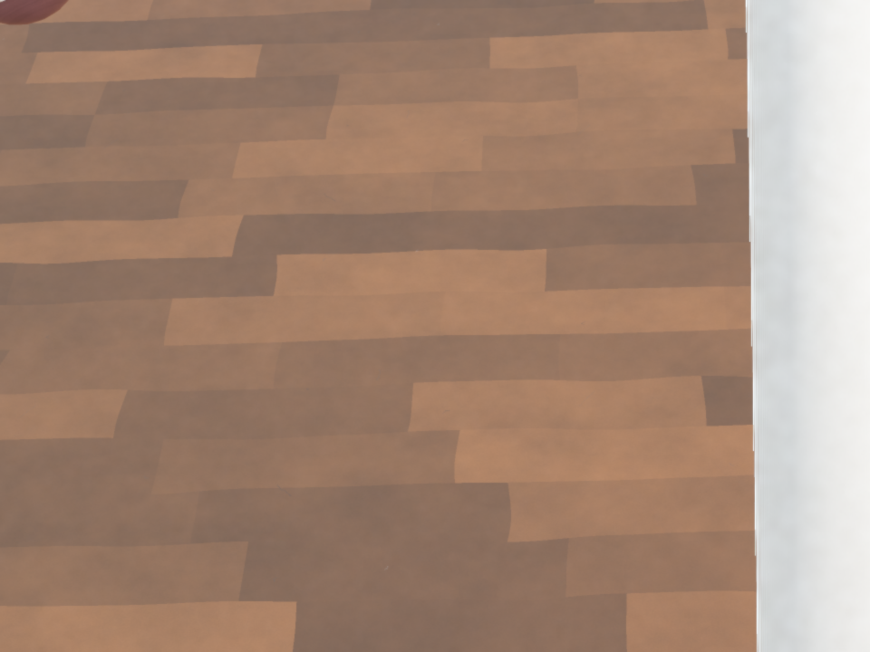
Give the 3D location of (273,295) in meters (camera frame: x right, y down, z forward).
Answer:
(-0.107, -0.020, 1.715)

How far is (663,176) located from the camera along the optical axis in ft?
5.972

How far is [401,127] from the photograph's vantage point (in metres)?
1.904

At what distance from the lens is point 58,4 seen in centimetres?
127.6

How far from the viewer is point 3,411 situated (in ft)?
5.306

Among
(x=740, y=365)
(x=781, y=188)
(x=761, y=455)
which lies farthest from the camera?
(x=740, y=365)

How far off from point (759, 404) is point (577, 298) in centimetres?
76.5

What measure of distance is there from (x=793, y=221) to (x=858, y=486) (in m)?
0.105

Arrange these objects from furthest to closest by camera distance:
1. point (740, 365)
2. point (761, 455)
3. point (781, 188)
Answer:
1. point (740, 365)
2. point (761, 455)
3. point (781, 188)

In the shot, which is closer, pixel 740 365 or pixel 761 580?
pixel 761 580

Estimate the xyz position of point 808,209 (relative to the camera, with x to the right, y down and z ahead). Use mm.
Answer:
(124, -39, 863)

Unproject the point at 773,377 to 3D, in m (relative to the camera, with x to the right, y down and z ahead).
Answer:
(0.119, 0.018, 0.912)

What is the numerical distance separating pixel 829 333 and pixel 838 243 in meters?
0.036

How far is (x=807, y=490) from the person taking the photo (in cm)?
92.2

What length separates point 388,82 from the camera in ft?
6.449

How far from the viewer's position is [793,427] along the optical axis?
2.993 feet

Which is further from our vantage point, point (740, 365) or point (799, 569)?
point (740, 365)

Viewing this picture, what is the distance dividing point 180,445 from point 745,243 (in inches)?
16.40

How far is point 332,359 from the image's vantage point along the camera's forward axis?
5.401 feet

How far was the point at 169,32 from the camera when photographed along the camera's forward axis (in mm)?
2062

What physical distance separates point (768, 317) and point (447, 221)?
35.12 inches

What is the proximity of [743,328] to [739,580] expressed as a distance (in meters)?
0.259
